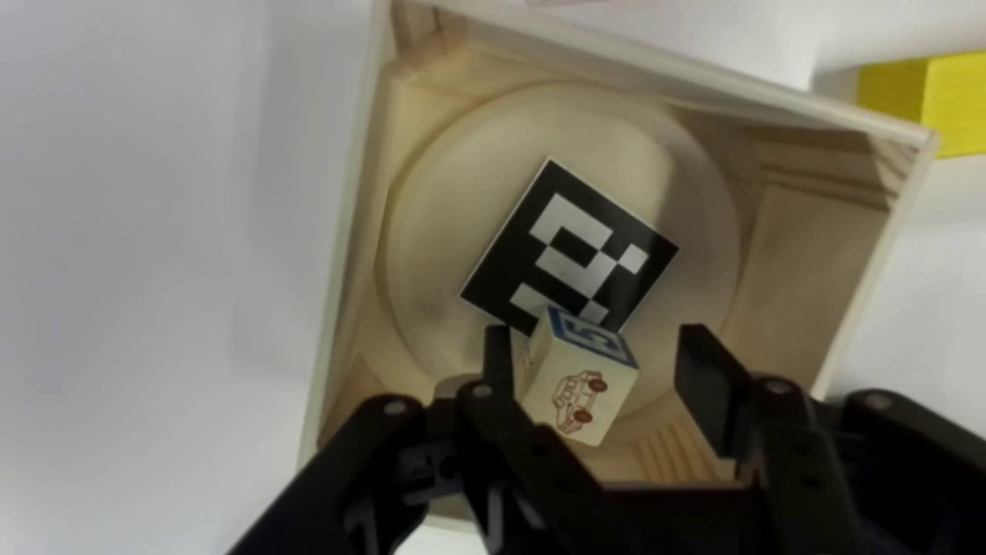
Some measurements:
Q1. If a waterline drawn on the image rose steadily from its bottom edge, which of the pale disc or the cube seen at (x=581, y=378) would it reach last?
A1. The pale disc

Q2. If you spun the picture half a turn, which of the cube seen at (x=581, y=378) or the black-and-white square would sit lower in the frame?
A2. The black-and-white square

